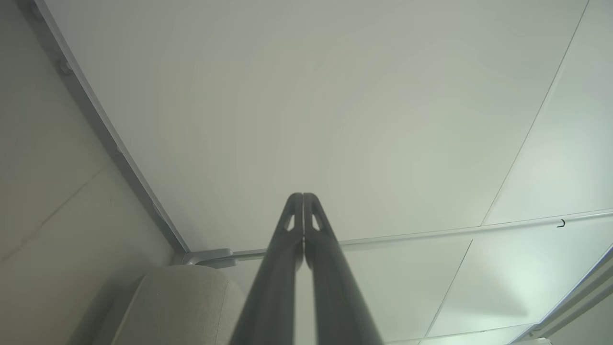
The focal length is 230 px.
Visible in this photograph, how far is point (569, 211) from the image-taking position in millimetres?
925

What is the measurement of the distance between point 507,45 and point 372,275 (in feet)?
3.064

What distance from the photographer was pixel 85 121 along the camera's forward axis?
614 mm

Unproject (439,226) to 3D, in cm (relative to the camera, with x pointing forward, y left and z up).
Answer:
(91.7, -52.1, -17.2)

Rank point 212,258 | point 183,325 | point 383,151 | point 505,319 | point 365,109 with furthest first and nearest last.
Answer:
point 505,319 → point 212,258 → point 383,151 → point 365,109 → point 183,325

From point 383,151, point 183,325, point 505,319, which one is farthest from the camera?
point 505,319

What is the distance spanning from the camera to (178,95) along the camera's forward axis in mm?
549

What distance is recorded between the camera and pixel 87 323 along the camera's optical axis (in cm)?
54.9

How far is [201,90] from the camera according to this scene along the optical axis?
1.793ft

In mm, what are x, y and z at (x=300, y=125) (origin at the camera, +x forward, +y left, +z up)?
(622, 17, 152)

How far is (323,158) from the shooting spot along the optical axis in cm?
69.2

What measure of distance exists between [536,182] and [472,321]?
0.999 meters

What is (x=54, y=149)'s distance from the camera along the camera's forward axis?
51.8cm

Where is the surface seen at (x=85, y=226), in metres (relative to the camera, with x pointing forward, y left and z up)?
(0.584, 0.578, -0.115)

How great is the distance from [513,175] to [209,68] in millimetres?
986

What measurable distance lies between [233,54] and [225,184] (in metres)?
0.371

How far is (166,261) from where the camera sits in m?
0.915

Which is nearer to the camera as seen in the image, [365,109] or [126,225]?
[365,109]

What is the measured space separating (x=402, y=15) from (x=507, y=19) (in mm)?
250

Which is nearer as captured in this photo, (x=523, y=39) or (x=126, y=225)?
(x=523, y=39)

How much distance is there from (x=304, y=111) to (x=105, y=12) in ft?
1.498

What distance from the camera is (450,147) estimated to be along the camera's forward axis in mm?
696
